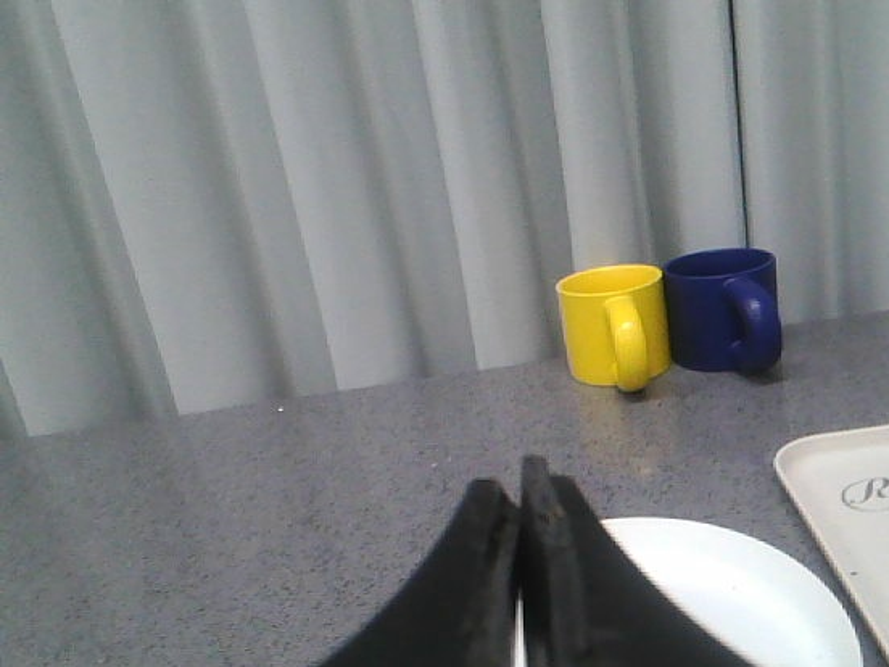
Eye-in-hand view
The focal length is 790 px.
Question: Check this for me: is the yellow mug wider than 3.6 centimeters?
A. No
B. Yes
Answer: B

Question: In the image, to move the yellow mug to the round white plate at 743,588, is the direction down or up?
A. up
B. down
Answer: B

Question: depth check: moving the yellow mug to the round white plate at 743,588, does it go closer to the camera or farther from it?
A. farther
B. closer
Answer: B

